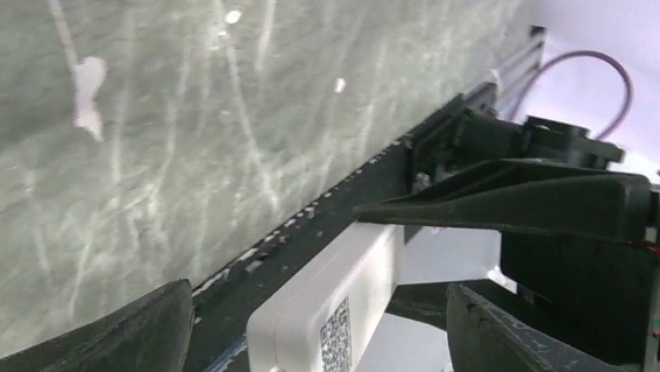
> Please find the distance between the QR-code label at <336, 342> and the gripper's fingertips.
It's 1.6 centimetres.
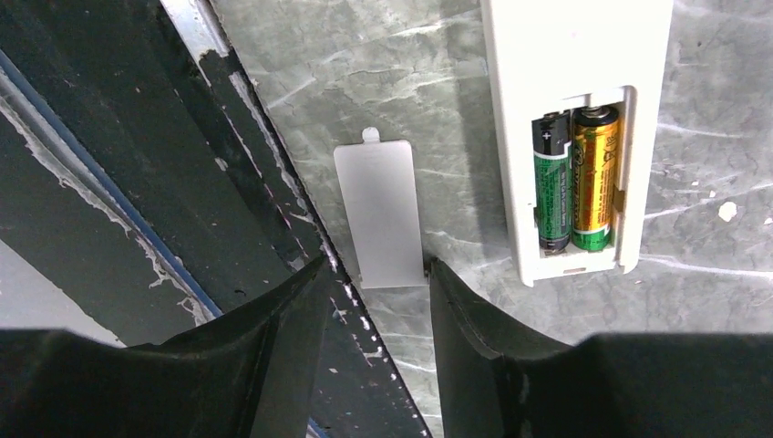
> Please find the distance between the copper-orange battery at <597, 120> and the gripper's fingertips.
It's 8.8 centimetres.
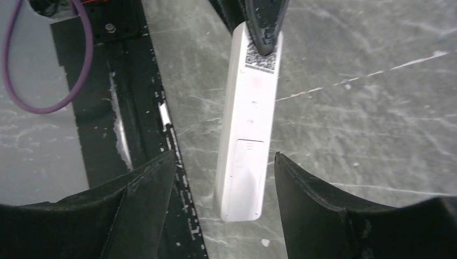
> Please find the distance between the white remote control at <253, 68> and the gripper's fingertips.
It's 6.9 centimetres.
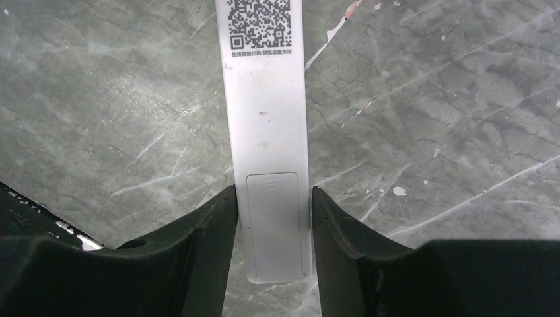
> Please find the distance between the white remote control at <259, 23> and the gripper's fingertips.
It's 8.0 centimetres.
